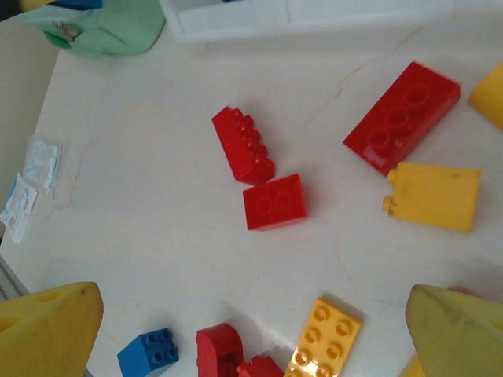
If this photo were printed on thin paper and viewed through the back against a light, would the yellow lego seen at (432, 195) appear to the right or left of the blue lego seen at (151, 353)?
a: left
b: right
a
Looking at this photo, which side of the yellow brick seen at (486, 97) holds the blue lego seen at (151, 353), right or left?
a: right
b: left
b
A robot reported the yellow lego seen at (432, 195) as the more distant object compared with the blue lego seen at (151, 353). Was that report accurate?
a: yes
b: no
b
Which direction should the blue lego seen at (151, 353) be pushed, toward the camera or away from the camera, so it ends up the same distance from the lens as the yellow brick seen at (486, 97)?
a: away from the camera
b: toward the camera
b
